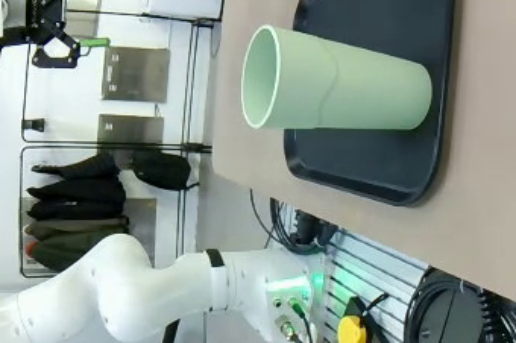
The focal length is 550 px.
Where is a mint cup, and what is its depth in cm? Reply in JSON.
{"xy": [336, 79], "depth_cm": 43.9}
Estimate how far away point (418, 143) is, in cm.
51.5
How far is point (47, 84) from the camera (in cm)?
356.9
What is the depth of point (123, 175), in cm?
398.7
